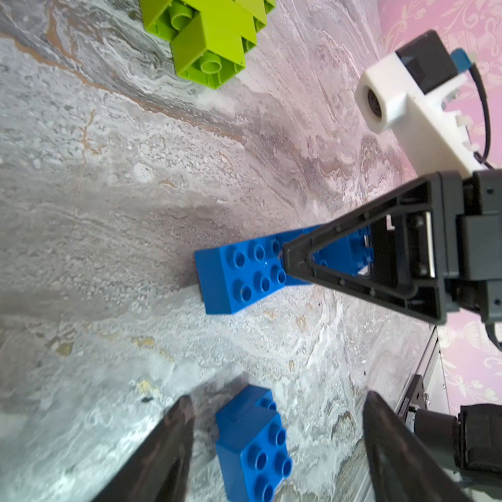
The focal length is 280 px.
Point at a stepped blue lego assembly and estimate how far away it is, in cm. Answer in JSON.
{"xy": [256, 464], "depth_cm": 14.1}
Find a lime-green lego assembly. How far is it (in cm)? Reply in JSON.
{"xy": [209, 30], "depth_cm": 15.7}
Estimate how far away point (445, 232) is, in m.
0.13
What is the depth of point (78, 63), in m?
0.13
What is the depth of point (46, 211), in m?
0.12
